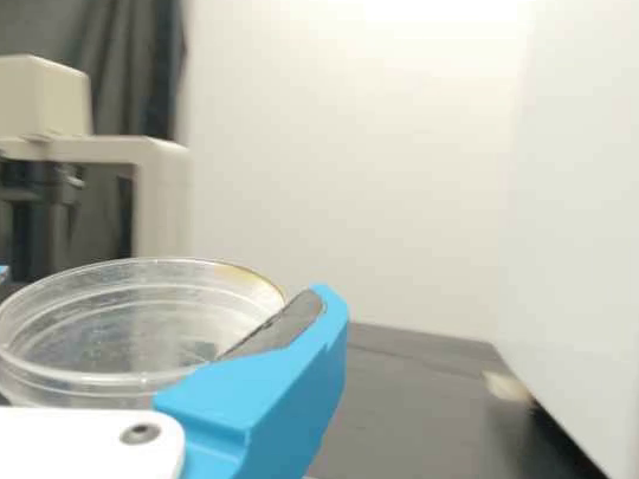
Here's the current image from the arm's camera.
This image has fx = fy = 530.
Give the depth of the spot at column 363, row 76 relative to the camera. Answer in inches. In this image, the depth of the spot at column 363, row 76 is roughly 44.2 inches.
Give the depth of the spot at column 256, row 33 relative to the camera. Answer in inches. In this image, the depth of the spot at column 256, row 33 is roughly 47.6 inches.
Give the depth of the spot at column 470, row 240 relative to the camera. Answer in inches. In this image, the depth of the spot at column 470, row 240 is roughly 41.5 inches.
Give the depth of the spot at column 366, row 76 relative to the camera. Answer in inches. In this image, the depth of the spot at column 366, row 76 is roughly 44.2 inches.
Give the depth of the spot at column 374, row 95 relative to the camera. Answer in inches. In this image, the depth of the spot at column 374, row 95 is roughly 43.9 inches.
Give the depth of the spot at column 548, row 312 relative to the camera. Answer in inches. In this image, the depth of the spot at column 548, row 312 is roughly 16.9 inches.
